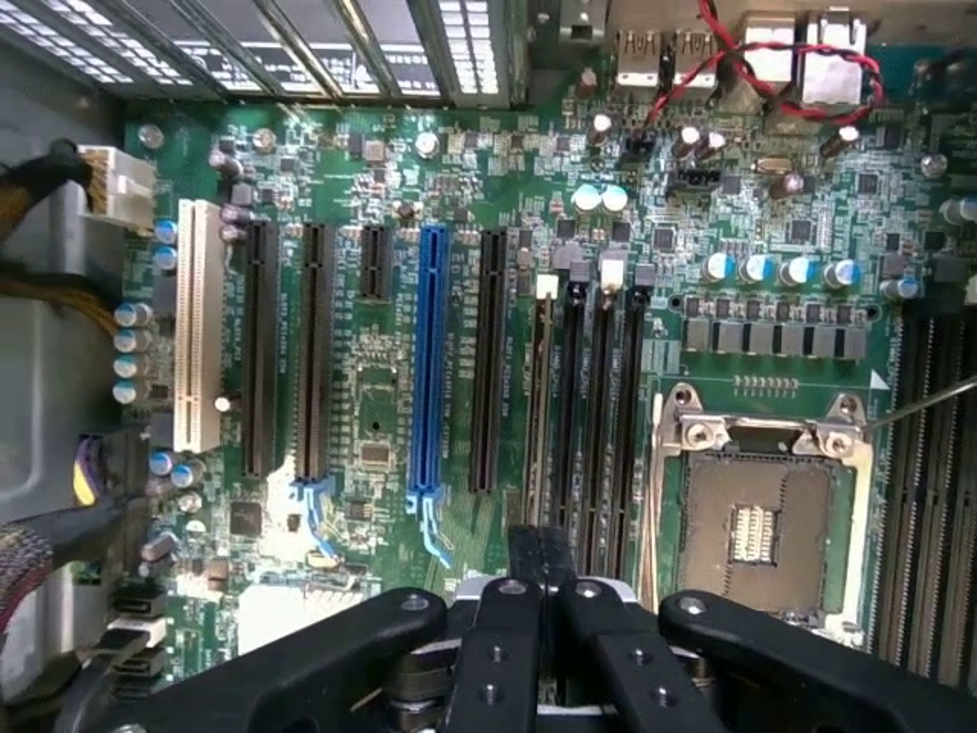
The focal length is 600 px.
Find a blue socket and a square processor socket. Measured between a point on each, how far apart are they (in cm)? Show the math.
Blue socket: pixel (429, 368), depth ≈ 20.6 cm
Square processor socket: pixel (759, 527), depth ≈ 20.8 cm
Offset across the image ≈ 12.7 cm
Depth offset = 20.8 - 20.6 = 0.2 cm
Distance = √(offset across the image² + depth offset²) = √(12.7² + 0.2²) = 12.7 cm
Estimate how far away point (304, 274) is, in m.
0.204
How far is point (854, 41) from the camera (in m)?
0.170
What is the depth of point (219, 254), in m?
0.207
